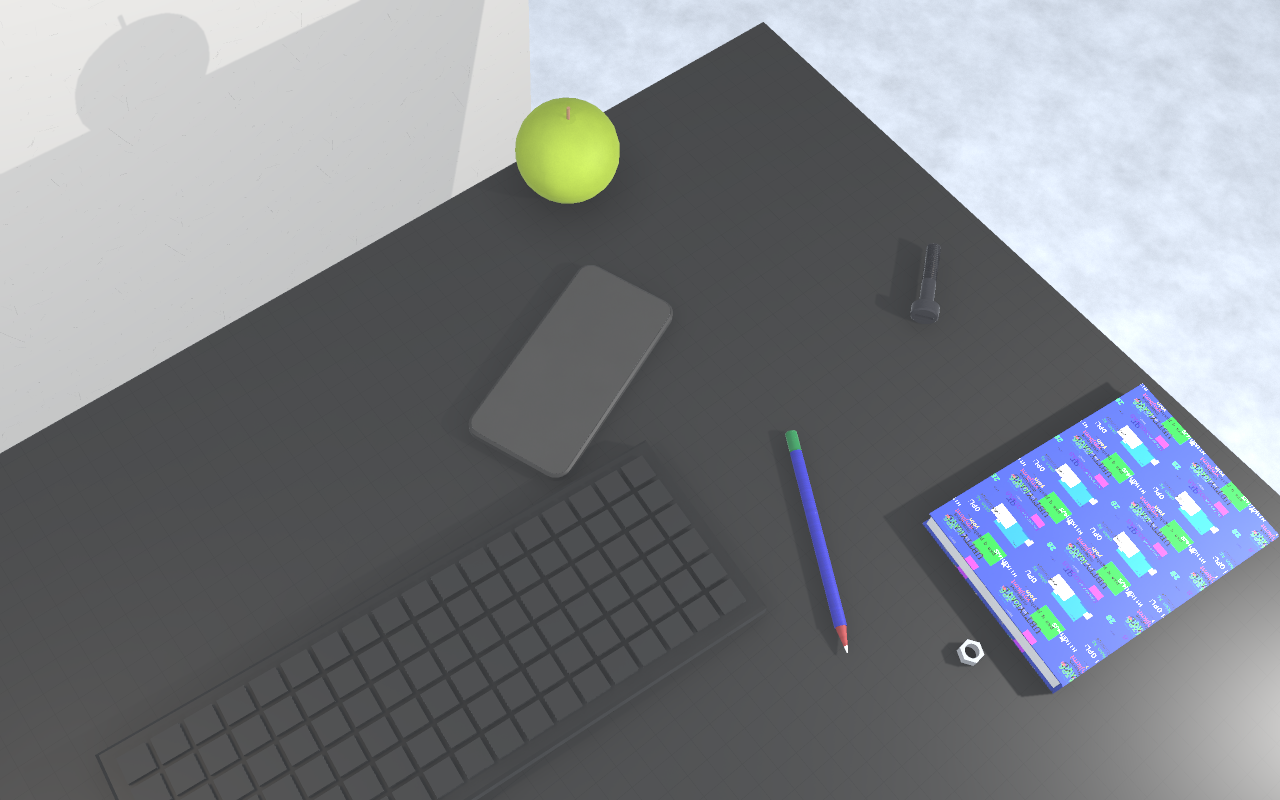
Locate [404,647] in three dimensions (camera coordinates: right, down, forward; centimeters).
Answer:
(-13.4, 14.0, 67.4)

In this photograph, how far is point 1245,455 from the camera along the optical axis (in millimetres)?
1481

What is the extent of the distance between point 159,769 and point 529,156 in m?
0.44

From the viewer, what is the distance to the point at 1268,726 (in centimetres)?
70.3

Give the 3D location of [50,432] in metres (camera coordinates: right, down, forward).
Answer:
(-0.367, 0.020, 0.740)

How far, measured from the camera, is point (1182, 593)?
2.366 ft

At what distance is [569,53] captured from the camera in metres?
1.72

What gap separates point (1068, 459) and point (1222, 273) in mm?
1018

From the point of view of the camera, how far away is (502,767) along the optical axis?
2.132 ft

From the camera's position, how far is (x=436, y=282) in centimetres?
81.0

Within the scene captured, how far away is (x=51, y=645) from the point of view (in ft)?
2.23

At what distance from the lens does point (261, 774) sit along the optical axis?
63.7cm

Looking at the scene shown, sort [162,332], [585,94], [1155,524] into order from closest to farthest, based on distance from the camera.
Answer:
1. [1155,524]
2. [162,332]
3. [585,94]

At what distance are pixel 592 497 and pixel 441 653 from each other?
0.13 metres

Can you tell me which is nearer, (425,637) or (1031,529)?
(425,637)

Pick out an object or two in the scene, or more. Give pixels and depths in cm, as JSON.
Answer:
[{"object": "book", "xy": [1098, 535], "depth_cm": 73.6}, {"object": "phone", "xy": [571, 372], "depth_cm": 77.5}]

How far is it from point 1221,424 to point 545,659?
3.757 ft

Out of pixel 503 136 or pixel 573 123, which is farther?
pixel 503 136
